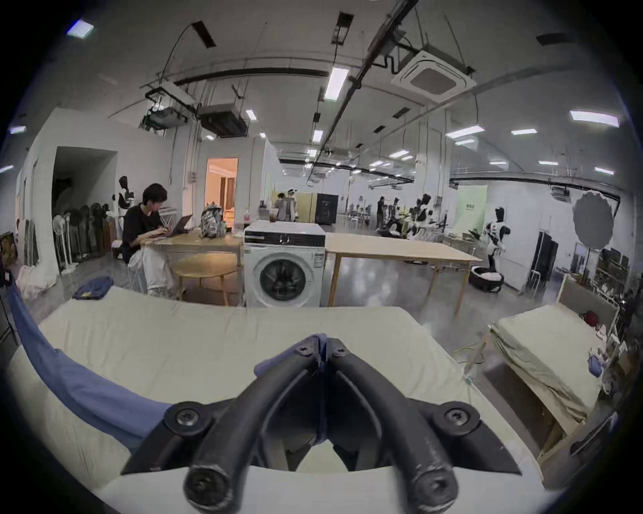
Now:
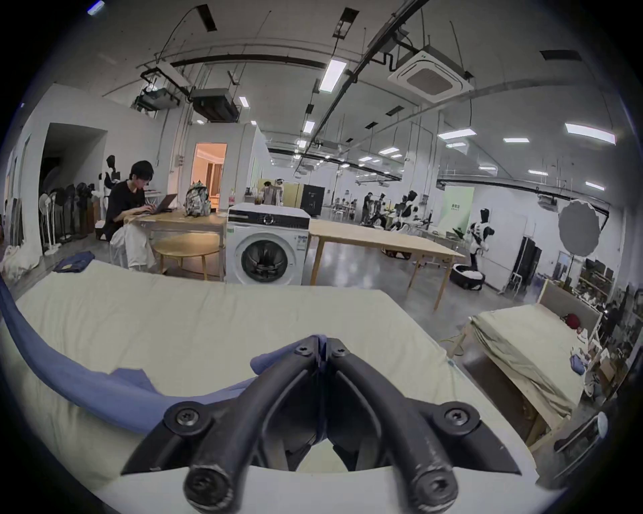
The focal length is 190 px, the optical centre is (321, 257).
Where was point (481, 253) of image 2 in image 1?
[499, 254]
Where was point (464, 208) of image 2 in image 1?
[479, 208]
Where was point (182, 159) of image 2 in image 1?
[195, 175]
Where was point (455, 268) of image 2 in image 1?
[474, 271]
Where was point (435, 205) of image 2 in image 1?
[450, 206]
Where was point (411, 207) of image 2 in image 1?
[426, 211]
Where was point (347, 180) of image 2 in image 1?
[360, 185]
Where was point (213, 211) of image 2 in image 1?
[229, 230]
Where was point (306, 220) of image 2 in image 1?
[322, 237]
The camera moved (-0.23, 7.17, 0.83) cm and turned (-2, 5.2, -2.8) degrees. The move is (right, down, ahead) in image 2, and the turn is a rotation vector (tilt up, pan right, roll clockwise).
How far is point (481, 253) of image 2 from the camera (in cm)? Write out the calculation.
In image 1: (499, 254)
Lens distortion: too large to triangulate
Depth: about 278.1 cm
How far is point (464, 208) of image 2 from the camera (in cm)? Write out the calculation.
In image 1: (479, 208)
Lens distortion: too large to triangulate
Depth: about 363.2 cm
